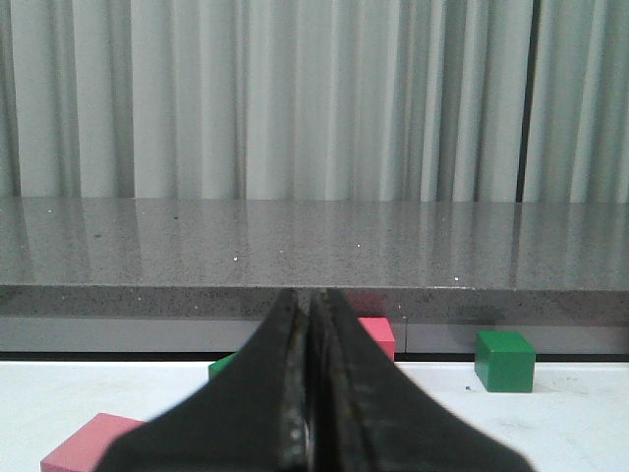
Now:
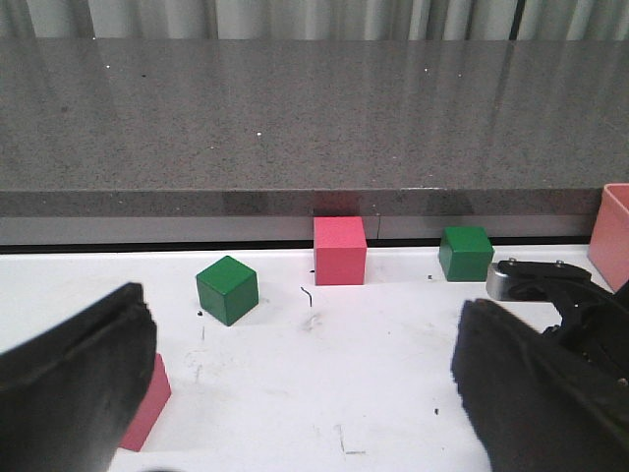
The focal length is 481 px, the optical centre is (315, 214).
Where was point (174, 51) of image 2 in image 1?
[205, 205]
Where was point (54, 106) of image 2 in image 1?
[88, 234]
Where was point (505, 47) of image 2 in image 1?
[513, 206]
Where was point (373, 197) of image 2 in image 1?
[399, 296]
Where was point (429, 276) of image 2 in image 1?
[467, 387]
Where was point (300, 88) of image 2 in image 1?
[321, 225]
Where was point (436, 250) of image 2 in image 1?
[470, 364]
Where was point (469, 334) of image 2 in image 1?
on the gripper
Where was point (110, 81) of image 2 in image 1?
[144, 220]
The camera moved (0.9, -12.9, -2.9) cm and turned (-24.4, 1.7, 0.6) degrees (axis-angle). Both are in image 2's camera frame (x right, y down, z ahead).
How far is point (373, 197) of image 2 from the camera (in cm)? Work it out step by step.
In image 1: (399, 296)
Lens distortion: small
Without the rotation = (399, 296) rotated by (24.4, -1.7, -0.6) degrees = (385, 87)
Shift in y = 87 - 197 = -110 px
Pixels from centre = 87 - 214 = -127 px
Depth = (focal length * move down - pixels from centre * move ahead) / shift = (481 * (-12.9) - (-127) * (-2.9)) / (-110) = (-6204.9 - 368.3) / (-110) = -6573.2 / (-110) = 59.8 cm
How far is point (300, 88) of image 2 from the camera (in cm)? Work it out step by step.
In image 1: (321, 225)
Lens distortion: small
Without the rotation = (321, 225) rotated by (24.4, -1.7, -0.6) degrees = (305, 9)
Shift in y = 9 - 88 = -79 px
Pixels from centre = 9 - 214 = -205 px
Depth = (focal length * move down - pixels from centre * move ahead) / shift = (481 * (-12.9) - (-205) * (-2.9)) / (-79) = (-6204.9 - 594.5) / (-79) = -6799.4 / (-79) = 86.1 cm
